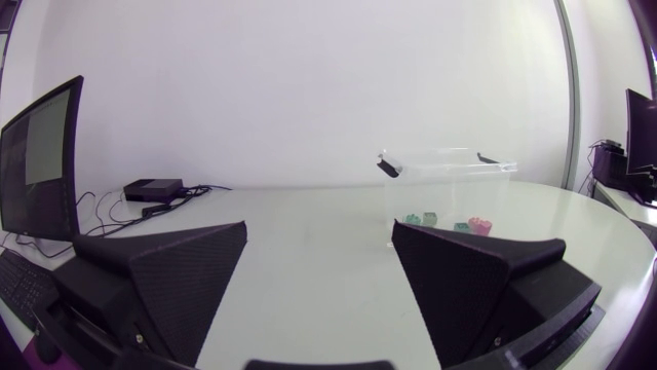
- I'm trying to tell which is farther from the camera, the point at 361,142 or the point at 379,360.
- The point at 361,142
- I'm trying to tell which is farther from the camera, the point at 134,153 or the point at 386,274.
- The point at 134,153
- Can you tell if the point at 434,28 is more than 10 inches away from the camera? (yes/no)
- Yes
